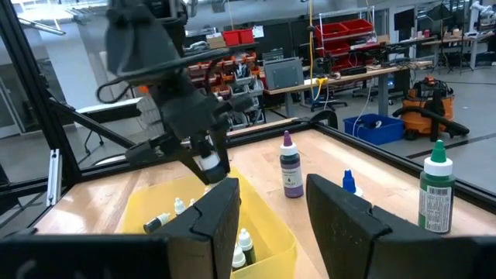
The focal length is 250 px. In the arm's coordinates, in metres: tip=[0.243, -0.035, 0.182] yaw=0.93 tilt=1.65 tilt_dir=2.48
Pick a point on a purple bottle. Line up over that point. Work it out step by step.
Purple bottle: pixel (291, 167)
Where the gripper would land: below the picture
Error right in the picture ≈ 0.039 m
Error up in the picture ≈ 0.299 m
Picture right, in the arm's axes = (cos(yaw), sin(yaw)) = (cos(0.93), sin(0.93)) = (0.598, 0.802)
Picture up, in the arm's axes = (-sin(yaw), cos(yaw)) = (-0.802, 0.598)
Move = error right × picture right + error up × picture up = 0.039 × (0.598, 0.802) + 0.299 × (-0.802, 0.598) = (-0.216, 0.210) m
Goal = tip + move = (0.243, -0.035) + (-0.216, 0.210) = (0.027, 0.175) m
Length of the move = √((-0.216)² + 0.210²) = 0.301 m
Already lined up (within 0.02 m)? 0.301 ≥ 0.02, so no
